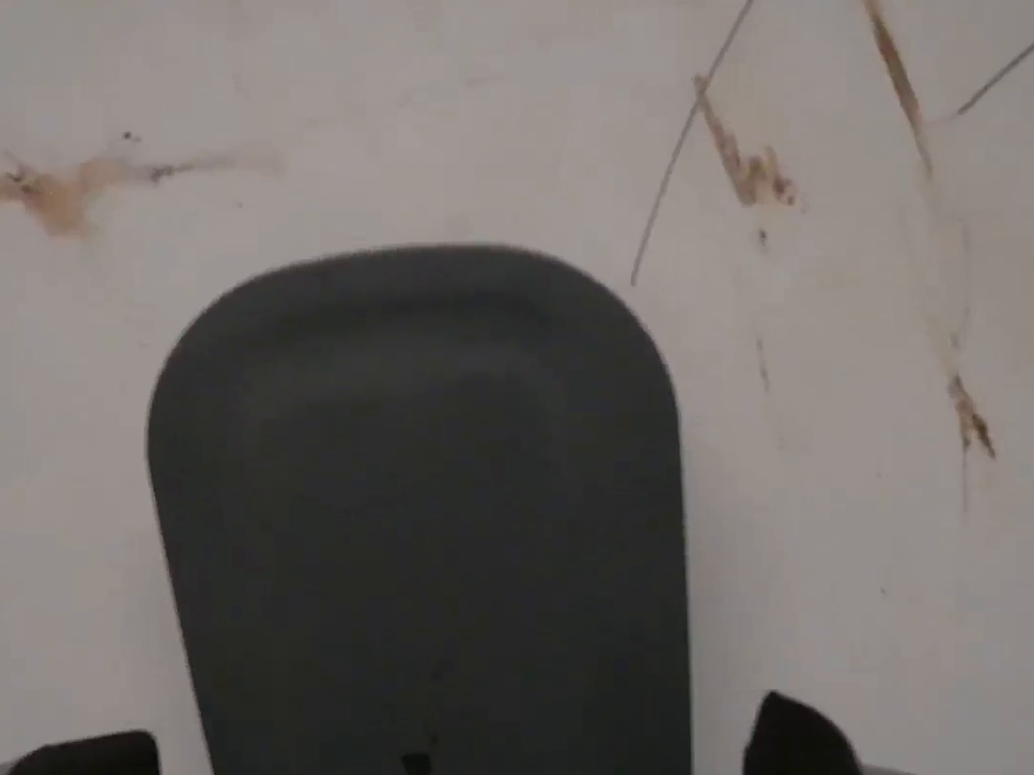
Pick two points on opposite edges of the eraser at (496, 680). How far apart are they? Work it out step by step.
True span: about 5.9 cm
Edge pixels: (196, 708), (689, 663)
Span in the image = sqrt((689 - 196)^2 + (708 - 663)^2) = 495 px
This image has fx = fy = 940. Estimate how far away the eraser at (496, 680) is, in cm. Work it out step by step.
Depth = focal length * true span / span in the image = 940 * 5.9 / 495 = 11.2 cm
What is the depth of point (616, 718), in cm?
11.0
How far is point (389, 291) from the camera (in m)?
0.097
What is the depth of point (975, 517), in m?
0.123
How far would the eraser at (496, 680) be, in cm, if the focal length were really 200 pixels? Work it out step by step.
Depth = focal length * true span / span in the image = 200 * 5.9 / 495 = 2.4 cm
